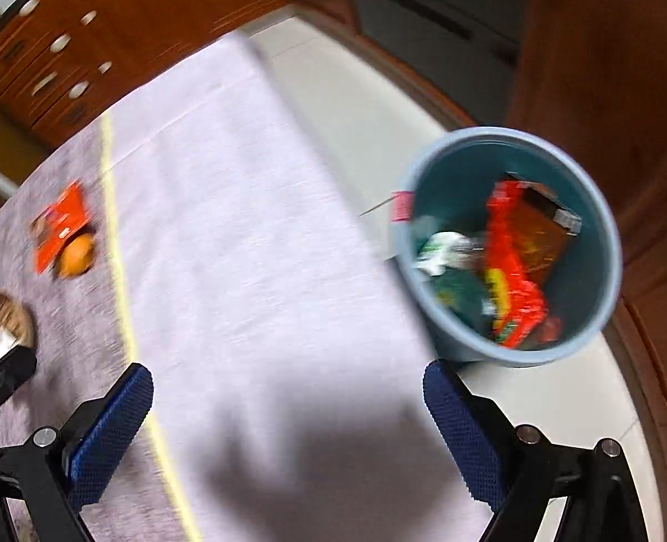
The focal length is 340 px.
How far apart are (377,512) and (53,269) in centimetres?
38.7

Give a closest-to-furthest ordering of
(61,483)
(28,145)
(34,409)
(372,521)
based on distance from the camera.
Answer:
(61,483)
(372,521)
(34,409)
(28,145)

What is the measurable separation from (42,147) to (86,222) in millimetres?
1379

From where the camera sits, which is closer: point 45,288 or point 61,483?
point 61,483

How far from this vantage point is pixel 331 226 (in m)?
0.24

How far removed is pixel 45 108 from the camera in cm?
88.0

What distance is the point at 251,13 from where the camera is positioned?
1.08 m

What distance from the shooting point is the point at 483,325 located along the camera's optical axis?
0.35 metres

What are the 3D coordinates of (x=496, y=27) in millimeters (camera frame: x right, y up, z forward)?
(299, 411, 425)

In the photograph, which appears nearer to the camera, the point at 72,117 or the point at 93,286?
the point at 93,286

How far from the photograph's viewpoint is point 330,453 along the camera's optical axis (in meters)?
0.18

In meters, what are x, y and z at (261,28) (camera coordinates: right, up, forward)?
(-0.272, 1.043, 1.166)

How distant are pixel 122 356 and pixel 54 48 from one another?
4.314 ft

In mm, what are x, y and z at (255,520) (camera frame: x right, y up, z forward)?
(-45, -162, 173)

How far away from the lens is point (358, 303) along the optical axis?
21.4 centimetres

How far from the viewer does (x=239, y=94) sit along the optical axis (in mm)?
314

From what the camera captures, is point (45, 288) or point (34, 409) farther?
point (45, 288)

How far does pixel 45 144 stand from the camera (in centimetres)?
100.6

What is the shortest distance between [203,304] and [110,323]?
0.10m

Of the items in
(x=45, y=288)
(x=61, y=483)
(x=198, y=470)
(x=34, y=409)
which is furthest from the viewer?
(x=45, y=288)

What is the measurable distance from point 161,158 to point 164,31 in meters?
1.15

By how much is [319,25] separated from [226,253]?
126.5cm

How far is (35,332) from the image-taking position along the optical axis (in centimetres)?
26.0
